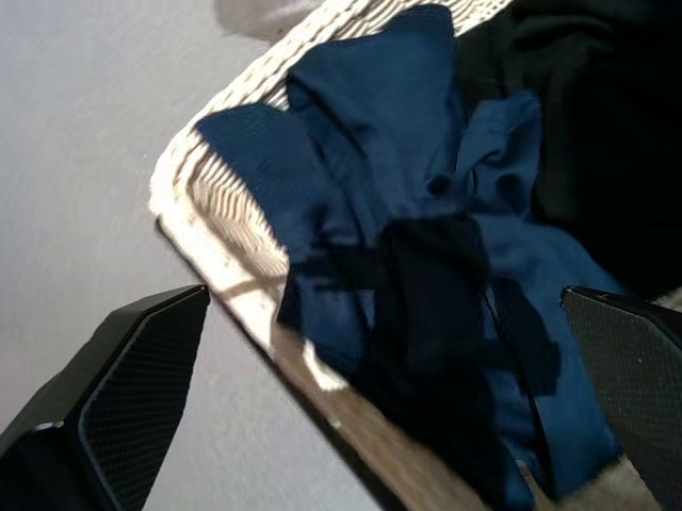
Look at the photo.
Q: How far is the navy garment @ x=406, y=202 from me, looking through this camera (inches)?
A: 8in
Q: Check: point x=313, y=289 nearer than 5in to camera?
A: No
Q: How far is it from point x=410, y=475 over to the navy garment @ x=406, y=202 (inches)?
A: 5in
